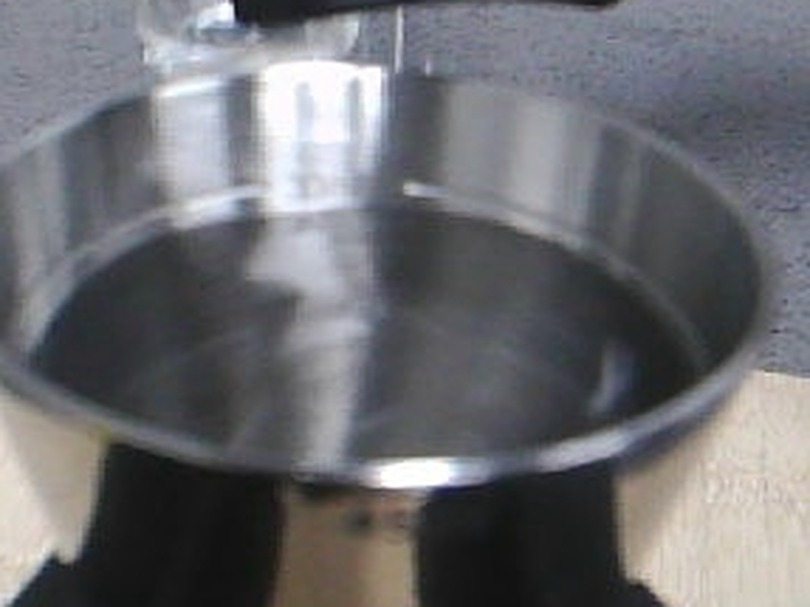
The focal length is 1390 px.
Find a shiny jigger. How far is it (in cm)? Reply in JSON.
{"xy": [345, 343], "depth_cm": 10.4}
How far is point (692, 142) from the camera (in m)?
0.46
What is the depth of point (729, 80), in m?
0.50
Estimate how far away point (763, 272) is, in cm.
8.0
